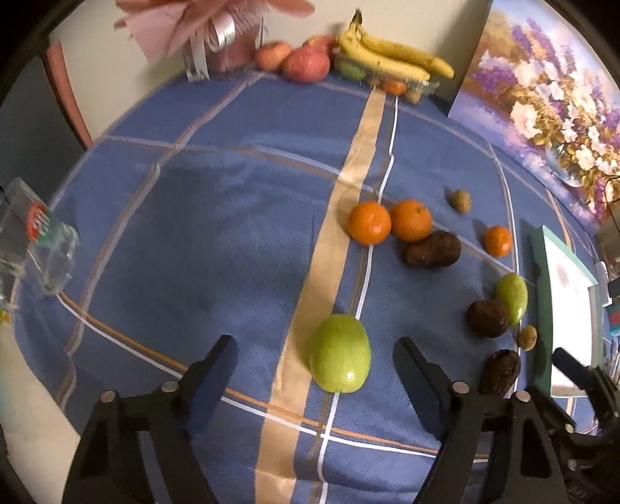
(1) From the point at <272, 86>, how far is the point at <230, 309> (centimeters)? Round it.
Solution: about 34 centimeters
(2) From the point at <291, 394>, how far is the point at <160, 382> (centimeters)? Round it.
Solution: about 10 centimeters
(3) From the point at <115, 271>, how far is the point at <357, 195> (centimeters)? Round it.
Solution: about 24 centimeters
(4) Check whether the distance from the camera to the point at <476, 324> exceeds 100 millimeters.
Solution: yes
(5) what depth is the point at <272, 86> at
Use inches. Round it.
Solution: about 11 inches
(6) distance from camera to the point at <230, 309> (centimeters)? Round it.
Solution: about 16 centimeters
